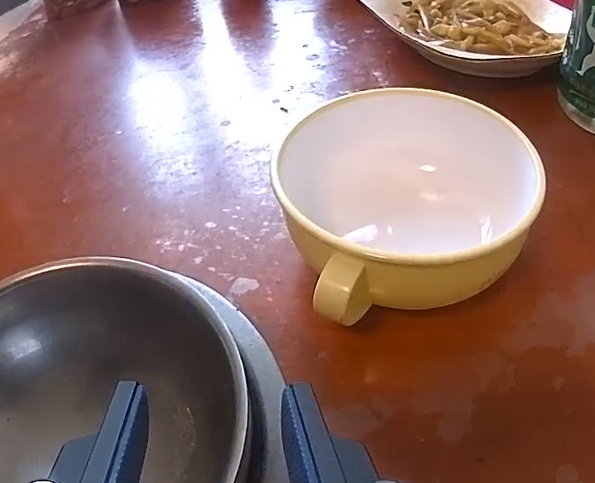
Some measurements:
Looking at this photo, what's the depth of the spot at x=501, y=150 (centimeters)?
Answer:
21.4
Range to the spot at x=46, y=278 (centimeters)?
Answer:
15.6
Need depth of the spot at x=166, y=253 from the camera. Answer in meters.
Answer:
0.245
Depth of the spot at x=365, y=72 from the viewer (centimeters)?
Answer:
35.1
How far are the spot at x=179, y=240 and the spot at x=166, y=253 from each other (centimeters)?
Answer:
1.0
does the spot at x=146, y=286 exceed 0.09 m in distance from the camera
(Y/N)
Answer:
Y
